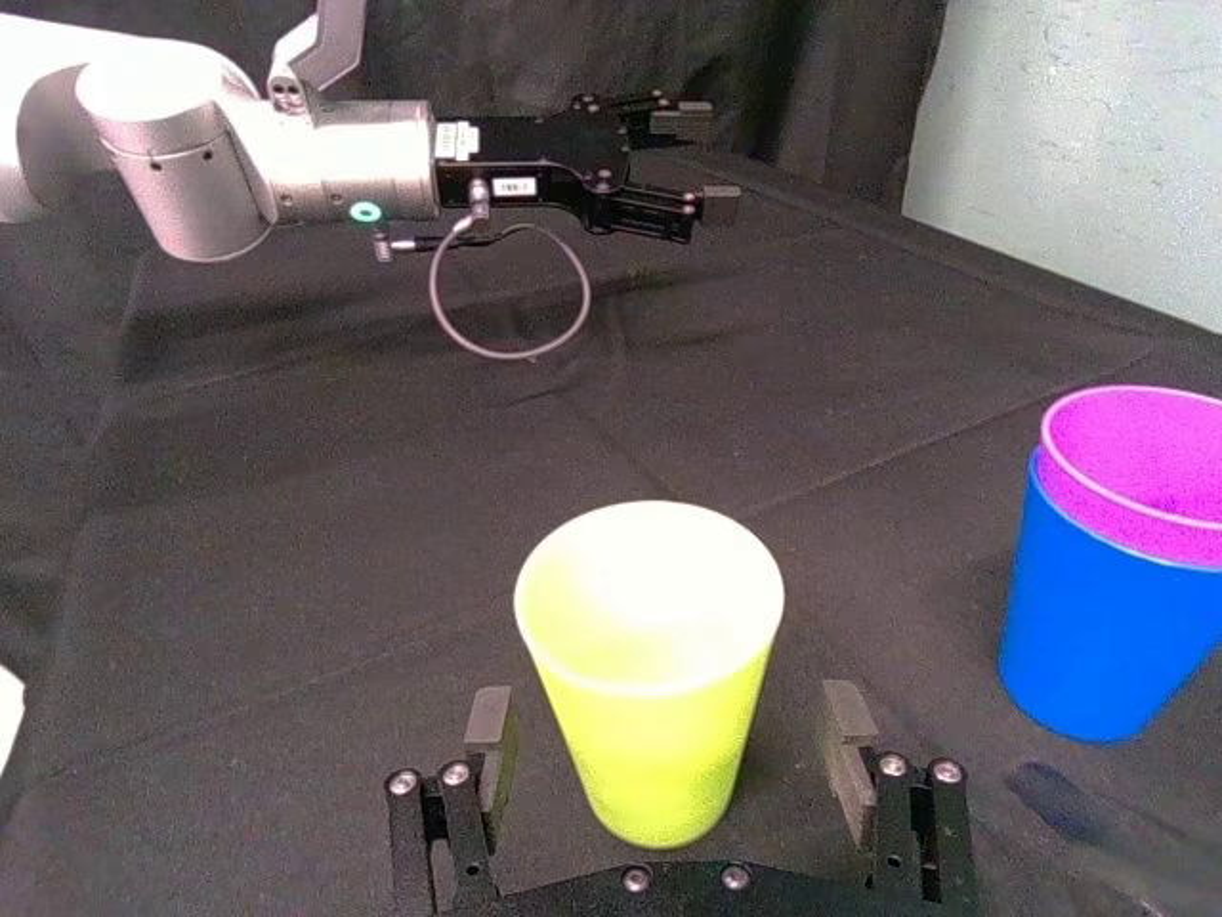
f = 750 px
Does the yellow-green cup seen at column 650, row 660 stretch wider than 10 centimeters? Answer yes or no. no
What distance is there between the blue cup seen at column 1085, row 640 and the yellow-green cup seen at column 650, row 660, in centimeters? 11.9 centimeters
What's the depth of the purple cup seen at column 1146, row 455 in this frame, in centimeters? 22.3 centimeters
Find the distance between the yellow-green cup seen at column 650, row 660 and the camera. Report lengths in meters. 0.211 meters
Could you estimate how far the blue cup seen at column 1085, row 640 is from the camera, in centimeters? 20.4 centimeters
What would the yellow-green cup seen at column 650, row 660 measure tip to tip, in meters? 0.087 meters
